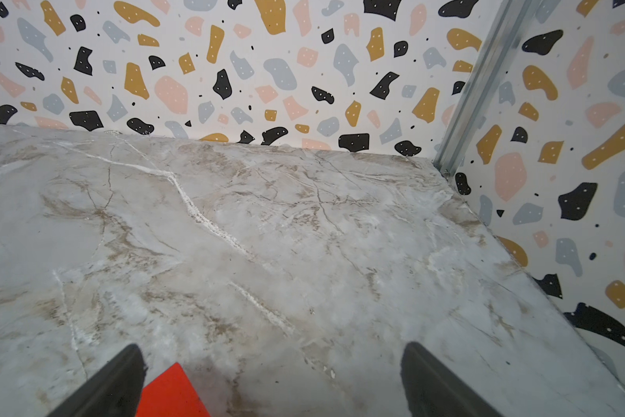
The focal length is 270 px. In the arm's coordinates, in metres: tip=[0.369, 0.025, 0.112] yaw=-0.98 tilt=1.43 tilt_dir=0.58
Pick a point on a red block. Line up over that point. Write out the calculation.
Red block: at (175, 409)
Going straight down, the gripper lands: below the image
Gap right in the image ≈ -0.047 m
Gap up in the image ≈ 0.011 m
Image right, in the arm's axes = (cos(yaw), sin(yaw)) = (cos(-0.98), sin(-0.98)) = (0.557, -0.830)
Image up, in the arm's axes = (-sin(yaw), cos(yaw)) = (0.830, 0.557)
Move = gap right * image right + gap up * image up = -0.047 * (0.557, -0.830) + 0.011 * (0.830, 0.557) = (-0.017, 0.045) m
Goal = tip + move = (0.369, 0.025) + (-0.017, 0.045) = (0.352, 0.070) m
Length of the move = sqrt((-0.017)^2 + 0.045^2) = 0.048 m
Lined up already (within 0.02 m)? 0.048 >= 0.02, so no
